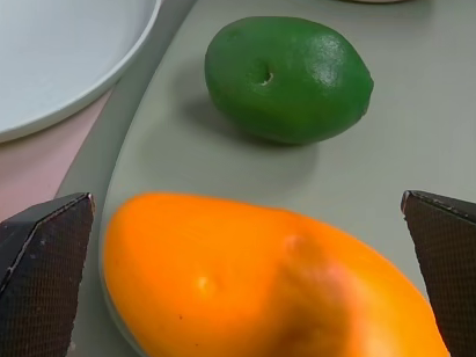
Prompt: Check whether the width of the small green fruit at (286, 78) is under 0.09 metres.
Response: Yes

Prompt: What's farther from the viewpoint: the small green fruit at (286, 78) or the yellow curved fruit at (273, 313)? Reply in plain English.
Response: The small green fruit sits farther back.

